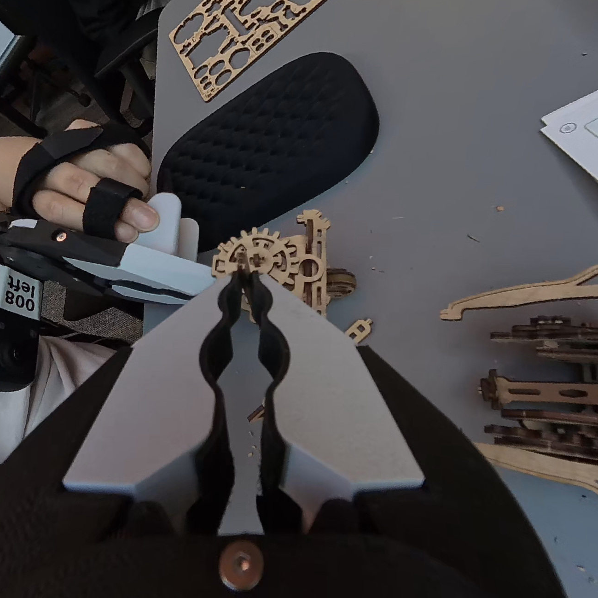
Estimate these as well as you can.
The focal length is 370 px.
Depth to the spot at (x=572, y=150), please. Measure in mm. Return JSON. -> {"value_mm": 209}
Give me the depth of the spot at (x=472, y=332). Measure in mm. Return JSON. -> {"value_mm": 197}
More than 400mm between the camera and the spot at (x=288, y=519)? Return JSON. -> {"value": false}
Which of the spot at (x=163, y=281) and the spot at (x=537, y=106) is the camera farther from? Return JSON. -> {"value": "spot at (x=537, y=106)"}
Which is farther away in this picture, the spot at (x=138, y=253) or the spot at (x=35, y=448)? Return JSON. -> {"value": "spot at (x=138, y=253)"}
